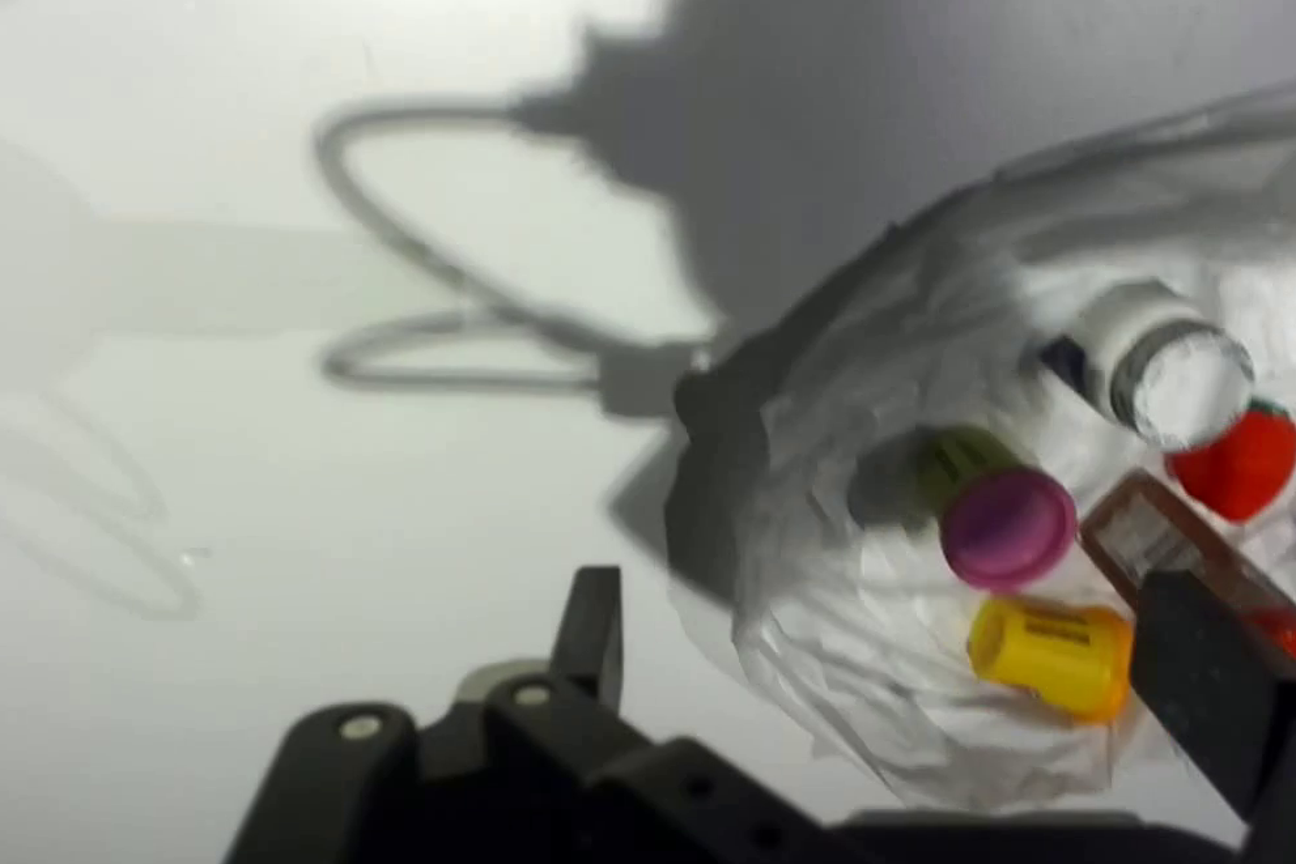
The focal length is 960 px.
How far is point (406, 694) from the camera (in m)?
0.442
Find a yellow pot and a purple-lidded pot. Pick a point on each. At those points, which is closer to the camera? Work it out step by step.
Yellow pot: at (1052, 652), depth ≈ 40.8 cm
Purple-lidded pot: at (1007, 526), depth ≈ 35.7 cm
Compare the depths: 35.7 < 40.8
Closer: purple-lidded pot
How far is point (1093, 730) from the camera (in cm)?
42.9
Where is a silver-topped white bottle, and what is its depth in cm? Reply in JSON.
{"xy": [1169, 373], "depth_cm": 30.1}
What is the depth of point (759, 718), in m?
0.469
